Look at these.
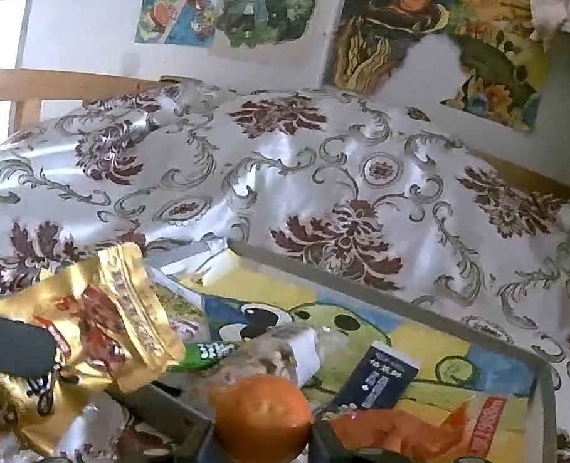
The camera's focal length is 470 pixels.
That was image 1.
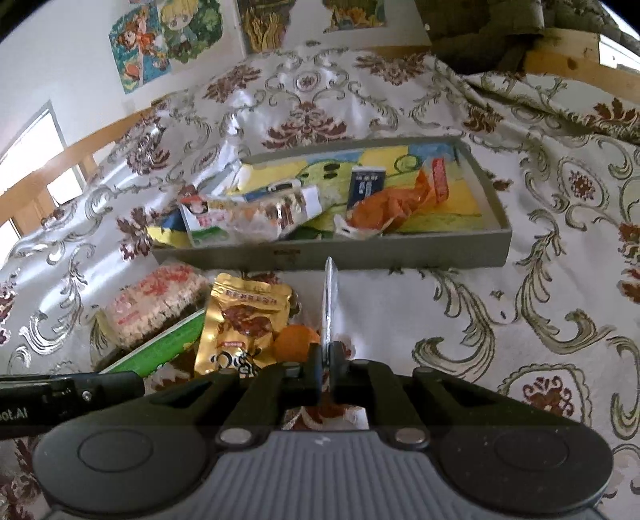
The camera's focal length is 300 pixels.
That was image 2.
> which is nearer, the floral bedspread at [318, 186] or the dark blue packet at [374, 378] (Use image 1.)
the dark blue packet
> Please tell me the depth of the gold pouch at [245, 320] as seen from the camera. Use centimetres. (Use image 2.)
about 22.0 cm
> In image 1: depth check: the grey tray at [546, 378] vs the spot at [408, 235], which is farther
the spot at [408, 235]
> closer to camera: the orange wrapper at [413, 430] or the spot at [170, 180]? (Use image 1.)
the orange wrapper at [413, 430]
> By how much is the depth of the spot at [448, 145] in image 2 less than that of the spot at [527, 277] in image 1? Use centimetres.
18.0 cm
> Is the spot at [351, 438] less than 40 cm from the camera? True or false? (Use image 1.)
true
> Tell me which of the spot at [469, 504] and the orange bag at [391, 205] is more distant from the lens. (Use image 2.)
the orange bag at [391, 205]
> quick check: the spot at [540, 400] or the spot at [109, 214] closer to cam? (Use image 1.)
the spot at [540, 400]
